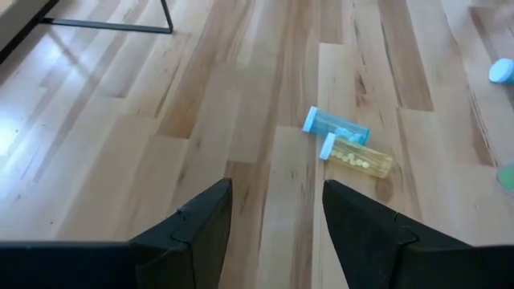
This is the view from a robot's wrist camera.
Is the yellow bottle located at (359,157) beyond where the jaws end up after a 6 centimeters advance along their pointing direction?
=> Yes
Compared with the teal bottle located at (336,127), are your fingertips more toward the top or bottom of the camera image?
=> Bottom
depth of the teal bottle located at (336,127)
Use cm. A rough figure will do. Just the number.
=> 26
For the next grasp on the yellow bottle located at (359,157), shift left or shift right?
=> right
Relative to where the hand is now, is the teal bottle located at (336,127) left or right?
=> right
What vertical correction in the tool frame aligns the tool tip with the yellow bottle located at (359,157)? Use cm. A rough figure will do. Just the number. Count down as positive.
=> 4
